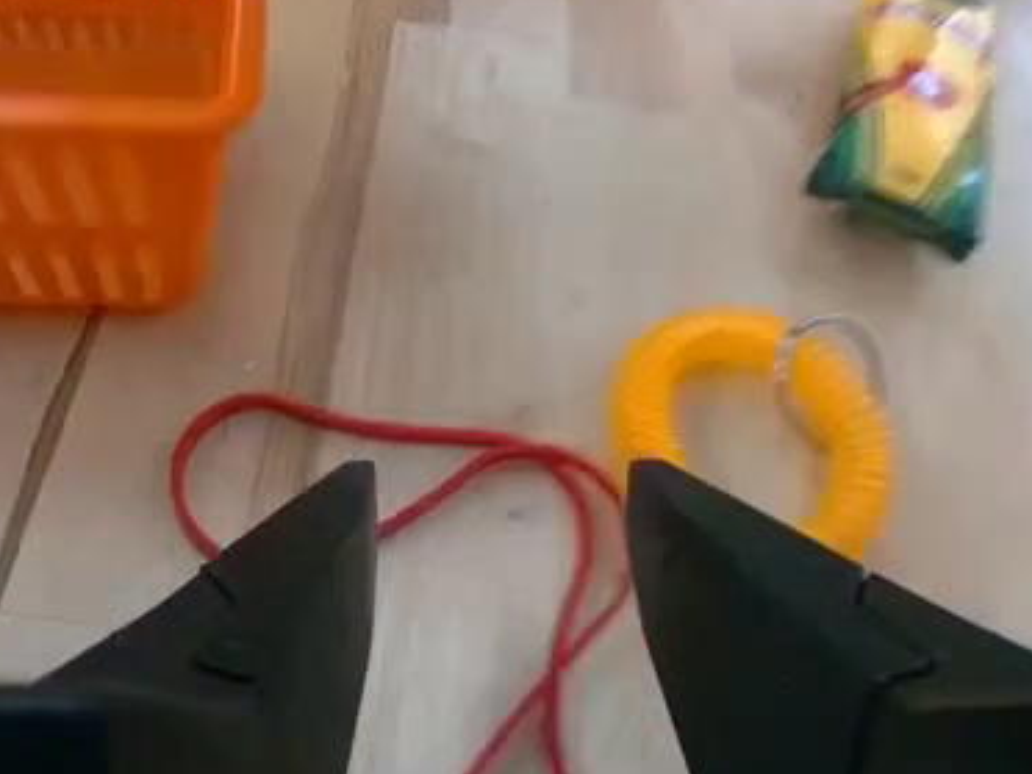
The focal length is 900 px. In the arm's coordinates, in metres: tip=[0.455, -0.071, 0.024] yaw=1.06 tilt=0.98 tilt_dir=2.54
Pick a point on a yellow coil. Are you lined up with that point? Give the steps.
Yellow coil: at (725, 339)
Going straight down, the gripper lands at: (461, 602)
Error right in the picture ≈ 0.051 m
Error up in the picture ≈ 0.049 m
Picture right, in the arm's axes = (cos(yaw), sin(yaw)) = (cos(1.06), sin(1.06)) = (0.489, 0.872)
Picture up, in the arm's axes = (-sin(yaw), cos(yaw)) = (-0.872, 0.489)
Move = error right × picture right + error up × picture up = 0.051 × (0.489, 0.872) + 0.049 × (-0.872, 0.489) = (-0.018, 0.068) m
Target = tip + move = (0.455, -0.071) + (-0.018, 0.068) = (0.437, -0.003) m
Length of the move = √((-0.018)² + 0.068²) = 0.070 m
Lined up (within 0.02 m)? 0.070 ≥ 0.02, so no
